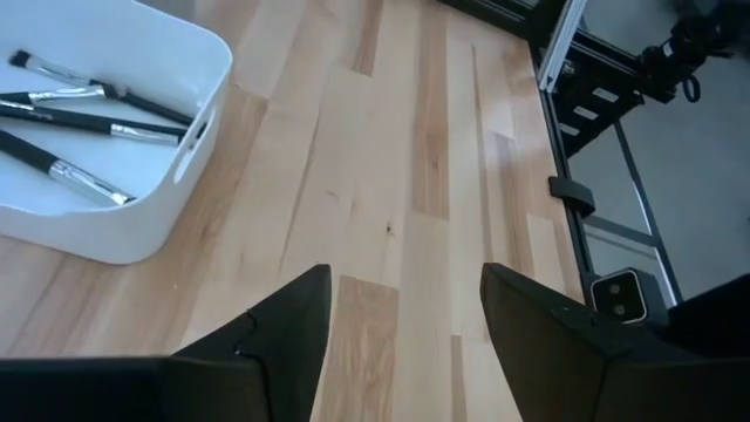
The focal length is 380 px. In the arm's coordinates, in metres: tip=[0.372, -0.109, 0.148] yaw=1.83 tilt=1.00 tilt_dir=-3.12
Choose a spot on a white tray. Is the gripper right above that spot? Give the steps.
White tray: pixel (140, 223)
Where the gripper would land: (307, 384)
Offset right in the image ≈ -0.102 m
Offset up in the image ≈ 0.059 m
Image right, in the arm's axes = (cos(yaw), sin(yaw)) = (cos(1.83), sin(1.83)) = (-0.256, 0.967)
Image up, in the arm's axes = (-sin(yaw), cos(yaw)) = (-0.967, -0.256)
Move = offset right × image right + offset up × image up = -0.102 × (-0.256, 0.967) + 0.059 × (-0.967, -0.256) = (-0.031, -0.114) m
Target = tip + move = (0.372, -0.109) + (-0.031, -0.114) = (0.341, -0.223) m
Distance to move = √((-0.031)² + (-0.114)²) = 0.118 m
Lined up (within 0.02 m)? 0.118 ≥ 0.02, so no
